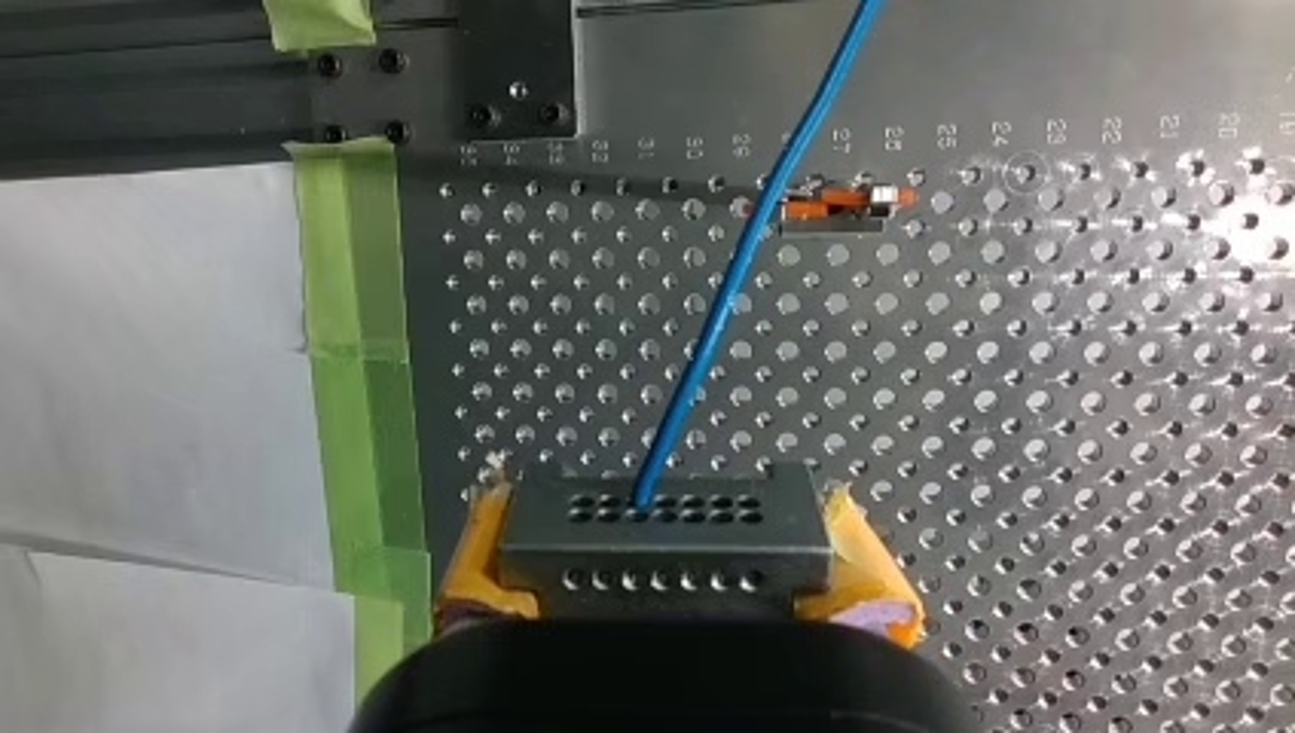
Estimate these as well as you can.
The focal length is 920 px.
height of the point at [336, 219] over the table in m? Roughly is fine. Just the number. 0.00
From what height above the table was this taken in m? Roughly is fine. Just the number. 0.39
